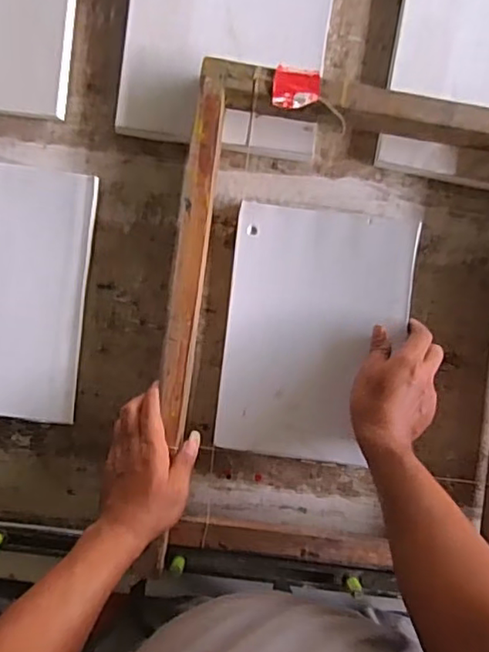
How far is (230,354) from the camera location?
2.123 feet

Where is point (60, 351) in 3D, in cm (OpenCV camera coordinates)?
(-19.8, 3.3, 65.1)

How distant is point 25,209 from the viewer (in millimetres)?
666

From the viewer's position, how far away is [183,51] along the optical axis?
690mm

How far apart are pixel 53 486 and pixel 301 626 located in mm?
344

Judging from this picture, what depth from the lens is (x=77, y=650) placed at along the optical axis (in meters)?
0.448

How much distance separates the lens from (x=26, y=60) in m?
0.688

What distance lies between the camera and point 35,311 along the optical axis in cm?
65.3

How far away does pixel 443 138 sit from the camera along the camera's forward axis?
0.654 meters

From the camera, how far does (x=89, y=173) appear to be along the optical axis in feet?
2.239

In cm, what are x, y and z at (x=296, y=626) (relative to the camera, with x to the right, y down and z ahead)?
(3.9, 22.9, 41.1)

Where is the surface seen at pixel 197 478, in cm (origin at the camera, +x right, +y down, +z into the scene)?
(-5.2, 17.4, 63.9)

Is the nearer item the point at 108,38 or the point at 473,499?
the point at 473,499

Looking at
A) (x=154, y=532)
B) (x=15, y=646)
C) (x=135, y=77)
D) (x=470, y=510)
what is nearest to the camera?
(x=15, y=646)

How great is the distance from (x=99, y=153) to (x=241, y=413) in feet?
1.073

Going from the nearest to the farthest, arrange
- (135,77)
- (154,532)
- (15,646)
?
(15,646) < (154,532) < (135,77)

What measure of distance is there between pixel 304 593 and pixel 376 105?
515 millimetres

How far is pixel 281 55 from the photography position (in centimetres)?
69.5

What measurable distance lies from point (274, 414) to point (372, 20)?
17.99 inches

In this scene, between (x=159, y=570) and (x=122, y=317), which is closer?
(x=159, y=570)

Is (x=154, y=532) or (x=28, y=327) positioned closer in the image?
(x=154, y=532)

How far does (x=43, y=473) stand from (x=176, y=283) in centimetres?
25.5

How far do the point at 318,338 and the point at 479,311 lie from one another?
0.625ft
